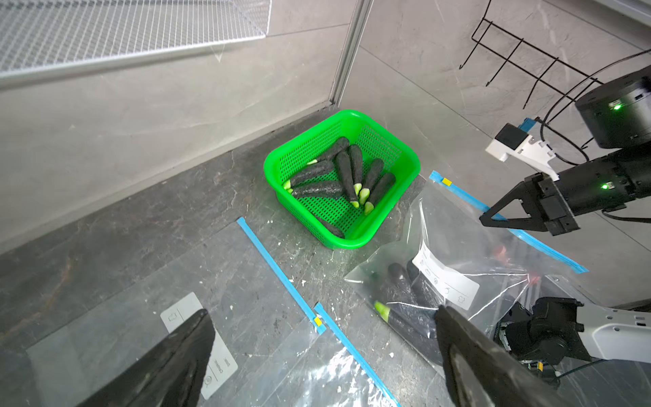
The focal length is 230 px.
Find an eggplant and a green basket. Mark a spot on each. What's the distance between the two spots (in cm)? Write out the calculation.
Eggplant: at (385, 182), depth ≈ 61.8 cm
Green basket: at (351, 124), depth ≈ 67.9 cm
Gap across the image ≈ 18.5 cm
Depth gap = 67.9 - 61.8 = 6.1 cm
Straight-line distance = √(gap across the image² + depth gap²) = √(18.5² + 6.1²) = 19.5 cm
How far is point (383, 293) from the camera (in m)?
0.460
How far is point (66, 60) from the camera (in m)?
0.225
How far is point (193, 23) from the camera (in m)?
0.326
